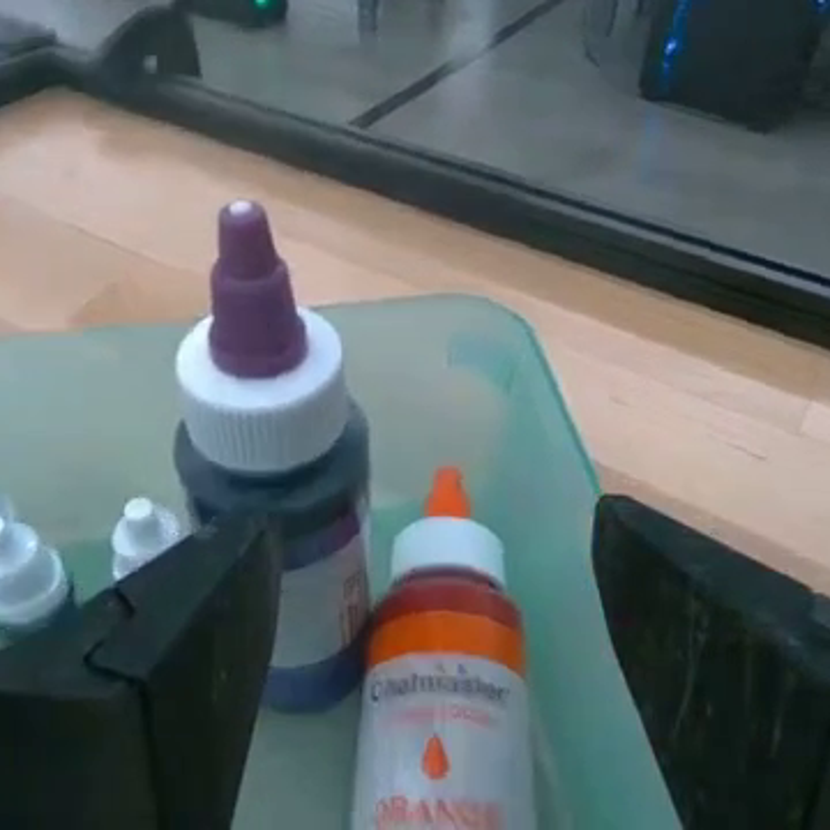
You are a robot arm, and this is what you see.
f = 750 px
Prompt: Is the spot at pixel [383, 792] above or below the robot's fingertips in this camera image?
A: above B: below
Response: B: below

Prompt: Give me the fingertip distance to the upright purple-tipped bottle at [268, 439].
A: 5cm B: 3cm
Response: B: 3cm

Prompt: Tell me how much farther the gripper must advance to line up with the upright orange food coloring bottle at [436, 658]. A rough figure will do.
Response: 2cm

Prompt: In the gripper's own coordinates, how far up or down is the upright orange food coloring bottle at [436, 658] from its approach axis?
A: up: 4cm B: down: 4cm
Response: B: down: 4cm

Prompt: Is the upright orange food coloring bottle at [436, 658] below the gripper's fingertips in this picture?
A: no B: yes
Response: B: yes

